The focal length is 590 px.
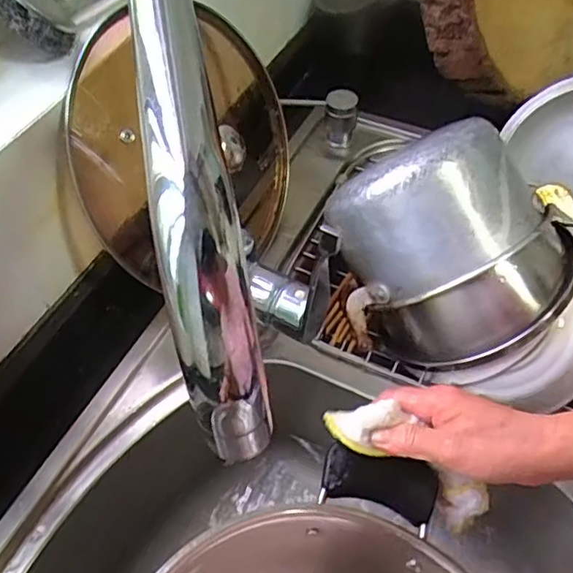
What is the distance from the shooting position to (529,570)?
520 mm

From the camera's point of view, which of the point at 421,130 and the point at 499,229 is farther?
the point at 421,130

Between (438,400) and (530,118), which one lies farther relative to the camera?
(530,118)

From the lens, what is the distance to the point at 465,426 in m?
0.38

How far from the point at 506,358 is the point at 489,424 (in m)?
0.12

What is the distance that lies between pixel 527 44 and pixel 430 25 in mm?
99

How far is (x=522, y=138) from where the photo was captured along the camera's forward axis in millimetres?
595

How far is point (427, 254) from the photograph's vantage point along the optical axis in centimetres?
47.5

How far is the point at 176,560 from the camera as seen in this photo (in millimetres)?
352

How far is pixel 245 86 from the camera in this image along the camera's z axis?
1.891 feet

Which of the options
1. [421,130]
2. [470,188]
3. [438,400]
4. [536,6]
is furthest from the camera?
[421,130]

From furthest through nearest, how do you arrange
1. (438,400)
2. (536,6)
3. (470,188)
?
1. (536,6)
2. (470,188)
3. (438,400)

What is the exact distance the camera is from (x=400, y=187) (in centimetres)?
46.9

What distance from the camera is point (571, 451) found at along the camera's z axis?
0.36m

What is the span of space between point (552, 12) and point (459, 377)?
13.75 inches

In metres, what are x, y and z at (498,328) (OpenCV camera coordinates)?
(0.178, 0.035, 0.493)

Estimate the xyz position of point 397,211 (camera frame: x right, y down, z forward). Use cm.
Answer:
(9.0, -6.0, 47.3)

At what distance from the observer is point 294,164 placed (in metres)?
0.70

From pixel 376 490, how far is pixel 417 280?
173mm

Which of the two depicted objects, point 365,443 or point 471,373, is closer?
point 365,443

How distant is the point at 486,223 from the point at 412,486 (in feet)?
0.70

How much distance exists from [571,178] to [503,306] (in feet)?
0.69

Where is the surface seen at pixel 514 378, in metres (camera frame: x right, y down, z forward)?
(0.194, 0.078, 0.499)
